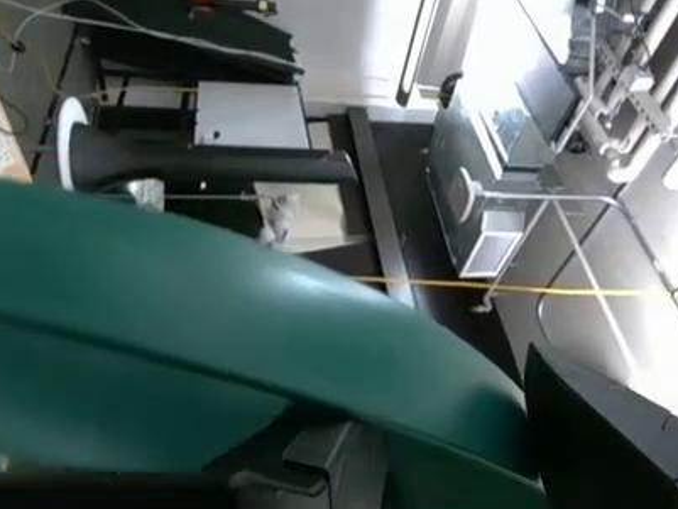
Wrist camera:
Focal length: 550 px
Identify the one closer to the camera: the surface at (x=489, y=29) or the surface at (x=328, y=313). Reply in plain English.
The surface at (x=328, y=313) sits closer.
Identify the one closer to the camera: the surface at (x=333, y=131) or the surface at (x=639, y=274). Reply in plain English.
The surface at (x=639, y=274) sits closer.
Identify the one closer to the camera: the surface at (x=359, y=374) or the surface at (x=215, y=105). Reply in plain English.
The surface at (x=359, y=374) sits closer.
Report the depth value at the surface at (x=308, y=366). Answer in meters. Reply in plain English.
Estimated at 0.07 m.
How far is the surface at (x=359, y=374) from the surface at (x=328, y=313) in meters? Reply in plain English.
I'd say 0.01 m.
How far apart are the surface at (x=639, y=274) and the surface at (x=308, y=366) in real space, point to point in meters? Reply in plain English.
About 3.24 m.
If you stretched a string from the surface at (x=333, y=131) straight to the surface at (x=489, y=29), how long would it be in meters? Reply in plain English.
Close to 1.84 m.
